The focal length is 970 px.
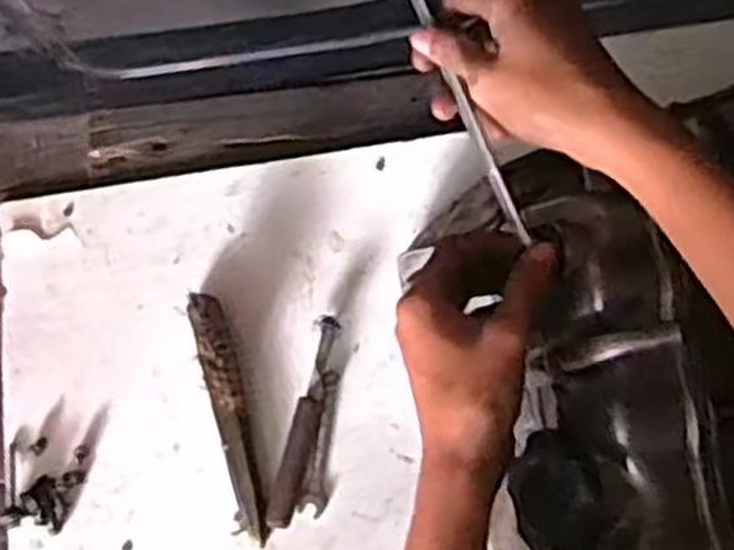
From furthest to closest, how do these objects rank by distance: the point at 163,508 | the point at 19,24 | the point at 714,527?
the point at 163,508
the point at 19,24
the point at 714,527

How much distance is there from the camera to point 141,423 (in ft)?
2.630

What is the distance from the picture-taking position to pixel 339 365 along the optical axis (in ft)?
2.611

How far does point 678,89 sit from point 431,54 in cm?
58.7

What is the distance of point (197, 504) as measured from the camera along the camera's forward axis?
78.2 cm

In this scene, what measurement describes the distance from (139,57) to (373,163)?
0.213 metres

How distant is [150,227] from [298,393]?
20.1 centimetres

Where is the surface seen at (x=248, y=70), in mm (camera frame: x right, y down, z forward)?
(-102, -178, 843)

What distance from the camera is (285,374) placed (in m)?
0.787

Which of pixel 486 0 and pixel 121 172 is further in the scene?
pixel 121 172

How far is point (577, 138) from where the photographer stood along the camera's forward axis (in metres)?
0.431

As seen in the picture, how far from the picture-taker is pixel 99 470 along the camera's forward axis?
0.795 m

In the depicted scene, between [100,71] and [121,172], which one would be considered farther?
[121,172]

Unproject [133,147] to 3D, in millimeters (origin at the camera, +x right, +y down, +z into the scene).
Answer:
(-210, -114, 875)

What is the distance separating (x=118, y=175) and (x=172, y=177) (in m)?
0.047

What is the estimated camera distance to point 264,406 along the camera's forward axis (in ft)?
2.559

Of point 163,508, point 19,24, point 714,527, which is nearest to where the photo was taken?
point 714,527

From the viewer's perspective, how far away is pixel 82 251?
0.842 m

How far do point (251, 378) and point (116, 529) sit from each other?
0.530 ft

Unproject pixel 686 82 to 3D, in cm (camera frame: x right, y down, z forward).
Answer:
(33.0, -20.0, 99.3)

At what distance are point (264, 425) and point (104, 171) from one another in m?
0.279

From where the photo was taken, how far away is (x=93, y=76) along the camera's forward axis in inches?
31.41

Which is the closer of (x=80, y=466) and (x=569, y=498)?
(x=569, y=498)
